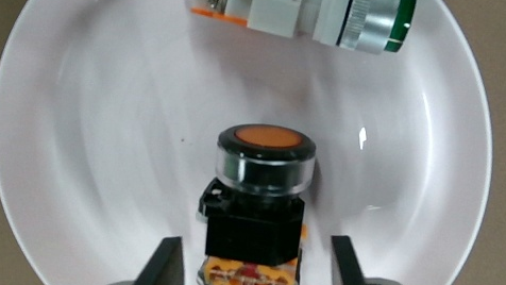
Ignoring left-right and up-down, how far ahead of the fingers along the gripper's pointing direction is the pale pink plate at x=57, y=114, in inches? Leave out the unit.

0.5

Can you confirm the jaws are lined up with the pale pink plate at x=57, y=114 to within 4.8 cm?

no

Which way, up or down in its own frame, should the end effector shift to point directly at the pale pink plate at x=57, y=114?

up

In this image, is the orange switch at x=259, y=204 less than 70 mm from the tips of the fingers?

yes

